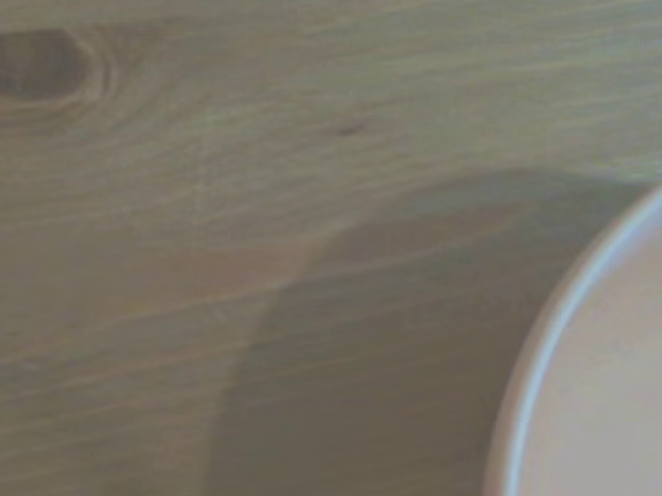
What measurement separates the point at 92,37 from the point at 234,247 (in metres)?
0.049

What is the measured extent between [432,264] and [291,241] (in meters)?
0.027

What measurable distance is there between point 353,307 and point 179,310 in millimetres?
32

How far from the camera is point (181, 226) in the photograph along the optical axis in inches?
6.60

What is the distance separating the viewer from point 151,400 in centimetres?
16.2

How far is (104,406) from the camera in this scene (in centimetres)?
15.9

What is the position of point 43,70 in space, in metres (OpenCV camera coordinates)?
(-0.054, -0.034, 0.167)

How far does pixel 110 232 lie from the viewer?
0.165 meters

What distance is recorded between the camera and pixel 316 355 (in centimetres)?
16.8

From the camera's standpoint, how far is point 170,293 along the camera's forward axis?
0.542ft

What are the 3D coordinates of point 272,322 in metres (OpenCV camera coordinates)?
(-0.011, 0.014, 0.168)

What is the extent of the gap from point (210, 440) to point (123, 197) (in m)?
0.047

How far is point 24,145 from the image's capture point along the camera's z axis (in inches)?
6.48

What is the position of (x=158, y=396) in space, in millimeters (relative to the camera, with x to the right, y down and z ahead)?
(-31, 27, 162)

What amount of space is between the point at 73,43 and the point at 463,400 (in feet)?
0.326

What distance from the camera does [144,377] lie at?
162mm

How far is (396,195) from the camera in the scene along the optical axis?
0.579 feet
